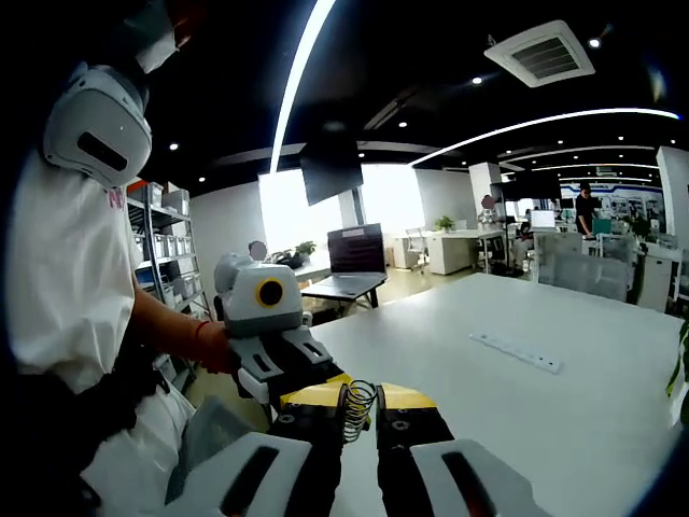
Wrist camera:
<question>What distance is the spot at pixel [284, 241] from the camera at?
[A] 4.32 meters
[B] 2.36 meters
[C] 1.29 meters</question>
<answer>A</answer>
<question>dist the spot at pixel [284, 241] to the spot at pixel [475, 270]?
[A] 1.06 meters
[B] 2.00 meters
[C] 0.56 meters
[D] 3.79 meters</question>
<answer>D</answer>
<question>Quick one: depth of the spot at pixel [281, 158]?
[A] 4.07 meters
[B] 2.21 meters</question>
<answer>A</answer>
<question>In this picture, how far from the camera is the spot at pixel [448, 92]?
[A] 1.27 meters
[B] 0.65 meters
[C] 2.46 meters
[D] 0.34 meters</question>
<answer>C</answer>
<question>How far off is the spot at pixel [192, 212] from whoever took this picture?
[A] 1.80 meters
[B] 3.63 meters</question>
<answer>B</answer>
